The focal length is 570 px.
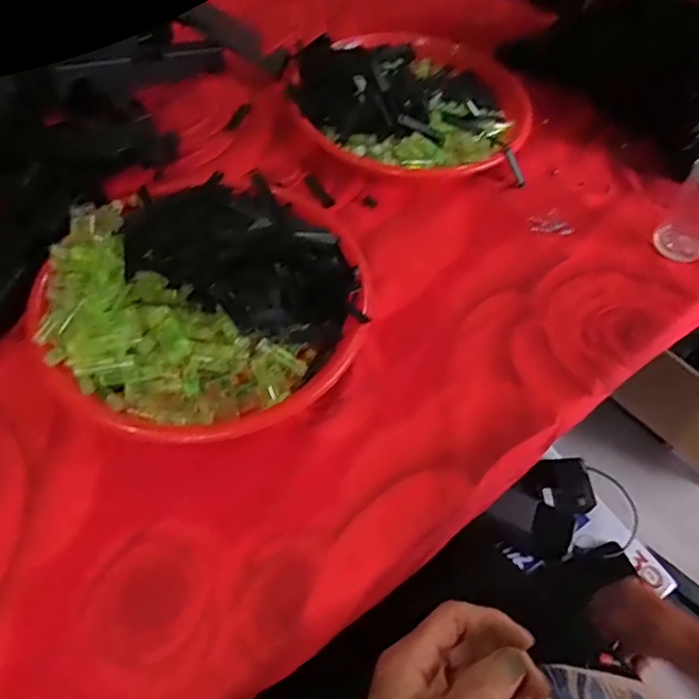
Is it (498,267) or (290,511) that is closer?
(290,511)

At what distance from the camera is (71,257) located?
44.4 centimetres

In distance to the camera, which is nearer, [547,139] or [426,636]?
[426,636]

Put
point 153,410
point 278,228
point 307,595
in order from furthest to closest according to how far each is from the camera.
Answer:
point 278,228, point 153,410, point 307,595

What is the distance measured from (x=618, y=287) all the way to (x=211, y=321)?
1.139 ft

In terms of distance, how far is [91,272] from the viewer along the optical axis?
436mm

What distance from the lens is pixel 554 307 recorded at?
0.487 metres

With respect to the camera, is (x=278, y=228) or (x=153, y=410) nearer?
(x=153, y=410)

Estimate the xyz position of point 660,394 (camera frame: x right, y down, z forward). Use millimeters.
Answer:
(484, 69, 883)

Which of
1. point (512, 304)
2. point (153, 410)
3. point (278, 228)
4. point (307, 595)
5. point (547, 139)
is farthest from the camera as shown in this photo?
point (547, 139)

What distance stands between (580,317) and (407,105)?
0.891 ft

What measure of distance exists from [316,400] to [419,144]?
0.287 metres

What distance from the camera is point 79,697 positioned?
0.317 meters

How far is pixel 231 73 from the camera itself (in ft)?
2.128

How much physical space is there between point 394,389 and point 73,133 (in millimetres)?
381

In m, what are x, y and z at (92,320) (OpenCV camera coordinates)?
(-0.187, -0.021, 0.413)

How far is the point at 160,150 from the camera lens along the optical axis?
497 millimetres

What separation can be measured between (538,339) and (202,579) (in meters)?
0.312

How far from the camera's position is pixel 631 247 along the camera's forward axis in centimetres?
53.0

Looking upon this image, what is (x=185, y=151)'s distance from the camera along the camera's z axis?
0.594 m

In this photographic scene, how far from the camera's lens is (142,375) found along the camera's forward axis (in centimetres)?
40.5

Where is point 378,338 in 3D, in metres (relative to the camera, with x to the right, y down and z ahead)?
(0.023, -0.009, 0.447)

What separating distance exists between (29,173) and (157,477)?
0.305 meters
